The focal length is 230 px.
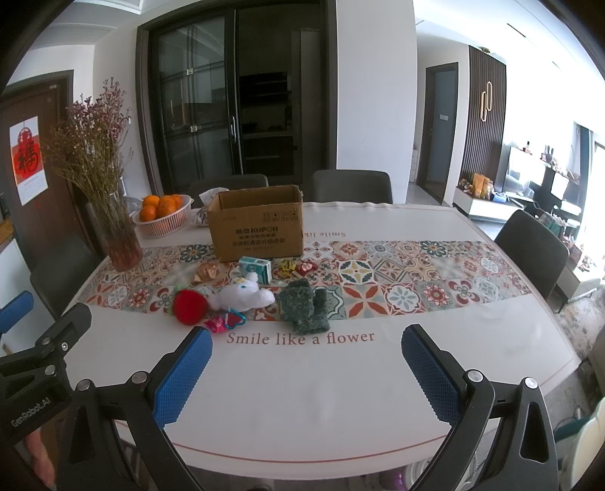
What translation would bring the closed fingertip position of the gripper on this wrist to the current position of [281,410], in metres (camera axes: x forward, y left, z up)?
(0.176, 0.039, -0.196)

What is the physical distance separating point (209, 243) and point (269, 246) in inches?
9.11

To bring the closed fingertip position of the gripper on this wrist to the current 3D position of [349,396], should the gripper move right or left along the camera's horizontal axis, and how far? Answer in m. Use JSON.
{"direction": "right", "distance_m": 0.068}

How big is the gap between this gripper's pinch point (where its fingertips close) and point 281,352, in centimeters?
29.7

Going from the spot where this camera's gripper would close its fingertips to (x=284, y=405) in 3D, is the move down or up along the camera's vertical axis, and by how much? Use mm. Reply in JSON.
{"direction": "down", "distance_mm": 191}

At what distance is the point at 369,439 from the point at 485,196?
298.5cm

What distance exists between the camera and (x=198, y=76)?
48.72 inches

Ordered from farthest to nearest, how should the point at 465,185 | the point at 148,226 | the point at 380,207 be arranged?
the point at 465,185, the point at 380,207, the point at 148,226

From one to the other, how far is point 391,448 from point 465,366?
0.705 feet

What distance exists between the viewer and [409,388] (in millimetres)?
321

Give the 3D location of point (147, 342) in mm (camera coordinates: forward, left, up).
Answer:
(388, 337, -175)

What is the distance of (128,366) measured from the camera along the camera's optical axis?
13.17 inches

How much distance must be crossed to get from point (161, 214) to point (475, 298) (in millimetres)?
1010

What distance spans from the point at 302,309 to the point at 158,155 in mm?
1976

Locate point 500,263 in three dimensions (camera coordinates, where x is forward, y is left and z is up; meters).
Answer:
(0.577, -0.645, -0.012)

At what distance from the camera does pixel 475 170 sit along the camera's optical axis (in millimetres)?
2266

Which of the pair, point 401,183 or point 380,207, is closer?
point 380,207

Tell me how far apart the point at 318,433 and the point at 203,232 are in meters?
0.705

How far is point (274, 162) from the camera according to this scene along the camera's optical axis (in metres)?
1.874

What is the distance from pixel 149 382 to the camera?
2.42 inches

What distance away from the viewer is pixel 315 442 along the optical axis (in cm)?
26.3

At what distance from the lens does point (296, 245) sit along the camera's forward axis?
60.2 centimetres

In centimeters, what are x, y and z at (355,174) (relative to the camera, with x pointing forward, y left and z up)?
(97.0, -21.9, 38.1)

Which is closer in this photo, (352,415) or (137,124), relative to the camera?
(352,415)

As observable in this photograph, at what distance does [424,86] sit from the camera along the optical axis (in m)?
2.595

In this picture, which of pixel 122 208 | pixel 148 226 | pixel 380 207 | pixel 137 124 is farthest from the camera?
pixel 137 124

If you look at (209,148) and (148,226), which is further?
(209,148)
